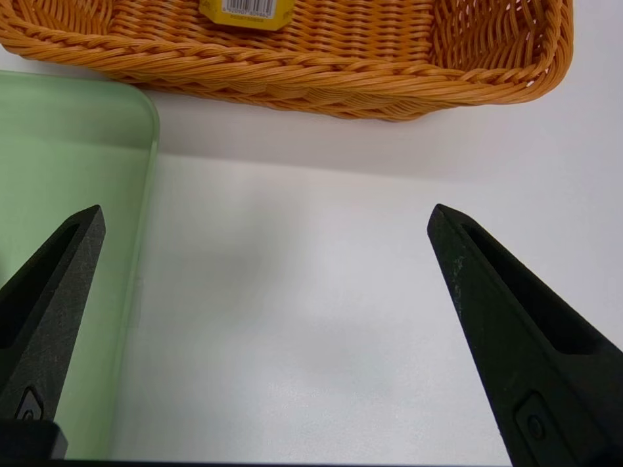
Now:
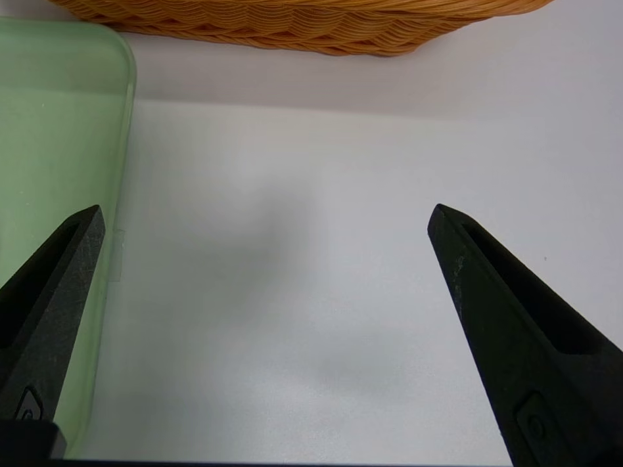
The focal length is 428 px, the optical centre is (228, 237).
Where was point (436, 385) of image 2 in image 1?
[435, 438]
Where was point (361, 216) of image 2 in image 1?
[367, 272]
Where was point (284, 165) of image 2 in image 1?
[295, 221]
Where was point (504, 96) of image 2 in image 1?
[502, 162]
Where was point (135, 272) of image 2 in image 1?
[152, 319]
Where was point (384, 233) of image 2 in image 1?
[388, 289]
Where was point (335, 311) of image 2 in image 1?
[340, 363]
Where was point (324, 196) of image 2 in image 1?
[333, 252]
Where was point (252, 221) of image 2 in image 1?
[264, 273]
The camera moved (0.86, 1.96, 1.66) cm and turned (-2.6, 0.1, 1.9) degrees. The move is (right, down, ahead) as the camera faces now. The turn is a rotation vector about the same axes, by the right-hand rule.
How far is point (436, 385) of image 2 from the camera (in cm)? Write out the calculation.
Same point in image 1: (435, 438)
Lens distortion: small
With the camera's turn undone = (435, 438) rotated by (2.6, -0.1, -1.9) degrees = (436, 408)
Disparity in y = 408 − 385 = 23 px
Pixels from centre = 408 − 237 = 171 px
Depth = (focal length × move down − pixels from centre × move ahead) / disparity = (428 × 1.96 − 171 × 1.66) / 23 = (838.88 − 283.86) / 23 = 555.02 / 23 = 24.1 cm
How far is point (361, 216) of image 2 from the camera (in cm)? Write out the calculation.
Same point in image 1: (367, 272)
Lens distortion: small
With the camera's turn undone = (367, 272) rotated by (2.6, -0.1, -1.9) degrees = (367, 248)
Disparity in y = 248 − 216 = 32 px
Pixels from centre = 248 − 237 = 11 px
Depth = (focal length × move down − pixels from centre × move ahead) / disparity = (428 × 1.96 − 11 × 1.66) / 32 = (838.88 − 18.26) / 32 = 820.62 / 32 = 25.6 cm
